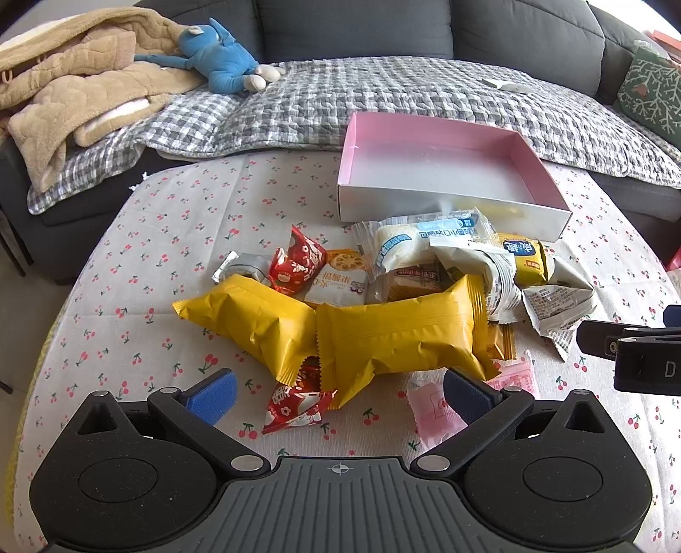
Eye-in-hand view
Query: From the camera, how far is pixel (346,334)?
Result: Roughly 19.8 cm.
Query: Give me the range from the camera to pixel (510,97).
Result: Its depth is about 43.0 cm.
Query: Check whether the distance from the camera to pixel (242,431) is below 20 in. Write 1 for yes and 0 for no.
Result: 1
